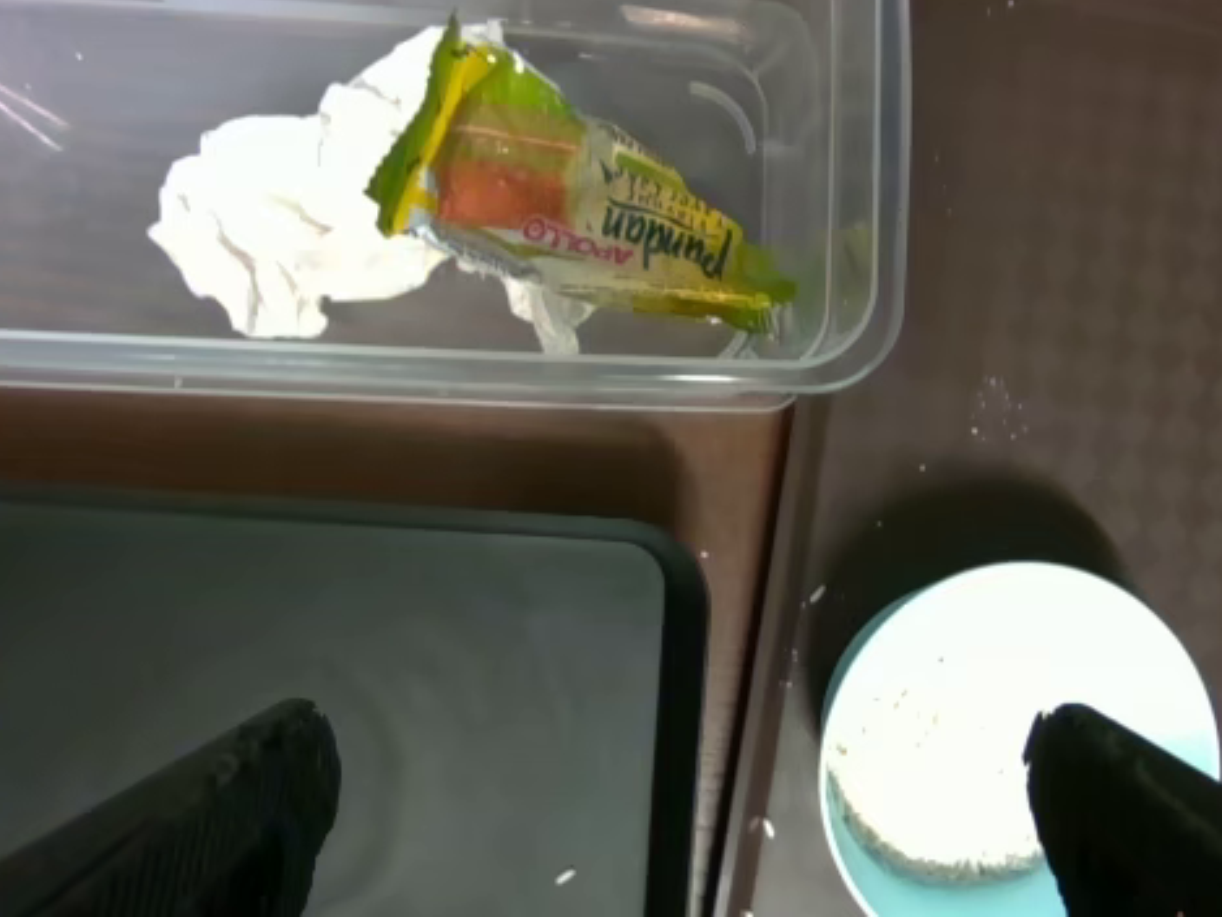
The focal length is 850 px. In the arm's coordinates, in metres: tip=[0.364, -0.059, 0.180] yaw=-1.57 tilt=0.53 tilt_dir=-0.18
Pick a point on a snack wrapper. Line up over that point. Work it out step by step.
Snack wrapper: at (514, 178)
Going straight down, the gripper lands at: (618, 586)
Gap right in the image ≈ -0.031 m
Gap up in the image ≈ 0.114 m
Image right, in the arm's axes = (cos(yaw), sin(yaw)) = (cos(-1.57), sin(-1.57)) = (0.001, -1.000)
Image up, in the arm's axes = (-sin(yaw), cos(yaw)) = (1.000, 0.001)
Move = gap right × image right + gap up × image up = -0.031 × (0.001, -1.000) + 0.114 × (1.000, 0.001) = (0.114, 0.031) m
Target = tip + move = (0.364, -0.059) + (0.114, 0.031) = (0.478, -0.028) m
Length of the move = √(0.114² + 0.031²) = 0.118 m
Lined up before the move (within 0.02 m)? 0.118 ≥ 0.02, so no
